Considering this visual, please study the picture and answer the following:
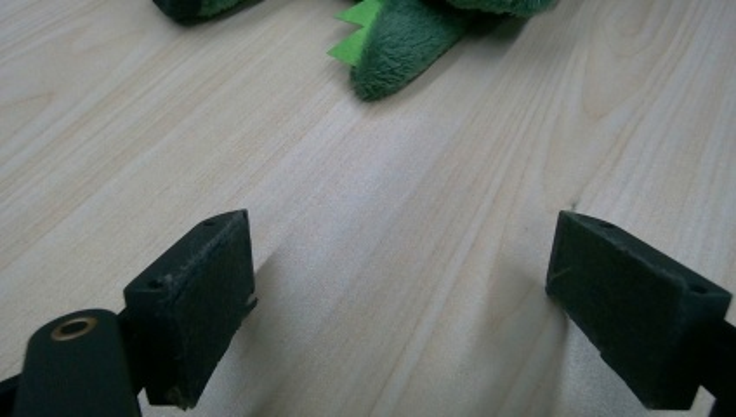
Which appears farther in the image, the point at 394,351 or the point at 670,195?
the point at 670,195

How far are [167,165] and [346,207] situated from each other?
0.06m

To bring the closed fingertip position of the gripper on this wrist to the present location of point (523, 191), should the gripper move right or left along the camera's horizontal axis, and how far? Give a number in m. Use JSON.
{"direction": "right", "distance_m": 0.039}

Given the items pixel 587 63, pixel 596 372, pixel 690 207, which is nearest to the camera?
pixel 596 372

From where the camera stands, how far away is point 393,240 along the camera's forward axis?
110 millimetres

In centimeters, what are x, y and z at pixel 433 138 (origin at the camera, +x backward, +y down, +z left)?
(-12.7, -2.4, -2.2)

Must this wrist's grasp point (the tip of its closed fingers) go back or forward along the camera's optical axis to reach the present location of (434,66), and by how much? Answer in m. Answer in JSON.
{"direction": "forward", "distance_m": 0.029}

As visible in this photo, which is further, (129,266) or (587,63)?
(587,63)

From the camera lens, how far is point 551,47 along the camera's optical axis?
148 millimetres

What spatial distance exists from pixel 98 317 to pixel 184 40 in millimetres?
133

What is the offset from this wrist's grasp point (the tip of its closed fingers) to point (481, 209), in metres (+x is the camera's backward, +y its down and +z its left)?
(-0.001, -0.007, -0.025)

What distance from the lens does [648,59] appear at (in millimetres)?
145

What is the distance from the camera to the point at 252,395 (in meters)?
0.09

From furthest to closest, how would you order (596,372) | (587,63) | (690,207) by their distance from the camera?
(587,63)
(690,207)
(596,372)

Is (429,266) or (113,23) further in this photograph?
(113,23)

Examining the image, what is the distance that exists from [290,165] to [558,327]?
0.09 m

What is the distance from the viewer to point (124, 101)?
0.442ft

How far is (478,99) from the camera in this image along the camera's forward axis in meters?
0.14

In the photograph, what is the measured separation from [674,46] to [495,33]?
0.07 meters

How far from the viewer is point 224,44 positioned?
5.87 inches

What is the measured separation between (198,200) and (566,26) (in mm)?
157

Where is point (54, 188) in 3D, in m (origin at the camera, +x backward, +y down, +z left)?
(-0.117, -0.006, 0.099)

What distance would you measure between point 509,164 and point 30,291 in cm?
14.4

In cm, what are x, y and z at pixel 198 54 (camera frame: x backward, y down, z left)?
(-14.6, -6.0, 6.6)

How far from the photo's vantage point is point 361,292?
0.10m

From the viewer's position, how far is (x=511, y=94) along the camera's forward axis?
13.6cm

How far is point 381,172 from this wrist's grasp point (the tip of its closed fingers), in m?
0.02
